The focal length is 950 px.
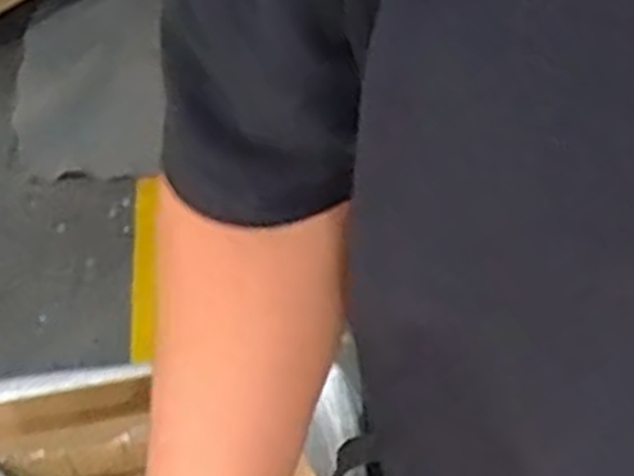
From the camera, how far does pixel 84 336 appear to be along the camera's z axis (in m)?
1.689

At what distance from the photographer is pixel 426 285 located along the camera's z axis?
343 millimetres

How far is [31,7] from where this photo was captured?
79.31 inches

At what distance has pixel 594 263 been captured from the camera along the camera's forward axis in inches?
10.73

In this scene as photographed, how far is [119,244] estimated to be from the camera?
1.775m

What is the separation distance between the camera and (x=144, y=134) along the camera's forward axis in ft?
6.070

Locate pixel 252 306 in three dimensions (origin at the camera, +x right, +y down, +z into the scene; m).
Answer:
(-0.030, 0.031, 0.434)

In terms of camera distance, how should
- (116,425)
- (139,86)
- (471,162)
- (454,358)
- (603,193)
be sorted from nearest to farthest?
(603,193), (471,162), (454,358), (116,425), (139,86)

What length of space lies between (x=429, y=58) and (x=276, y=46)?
0.085m

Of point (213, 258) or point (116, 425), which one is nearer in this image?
point (213, 258)

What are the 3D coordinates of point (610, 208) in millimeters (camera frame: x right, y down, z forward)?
(78, -8, 256)

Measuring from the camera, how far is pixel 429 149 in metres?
0.290

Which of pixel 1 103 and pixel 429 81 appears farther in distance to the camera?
pixel 1 103

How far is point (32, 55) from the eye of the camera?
1.985 meters

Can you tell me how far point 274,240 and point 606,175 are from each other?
0.657ft

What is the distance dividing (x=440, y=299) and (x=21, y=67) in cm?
180.5

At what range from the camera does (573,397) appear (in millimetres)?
318

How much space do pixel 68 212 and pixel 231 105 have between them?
142.8 centimetres

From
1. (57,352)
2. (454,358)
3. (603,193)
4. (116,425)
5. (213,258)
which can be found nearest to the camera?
(603,193)

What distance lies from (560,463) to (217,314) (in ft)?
0.546

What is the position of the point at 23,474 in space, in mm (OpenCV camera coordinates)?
(-212, 170, 684)

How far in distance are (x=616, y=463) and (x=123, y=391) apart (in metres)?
0.483
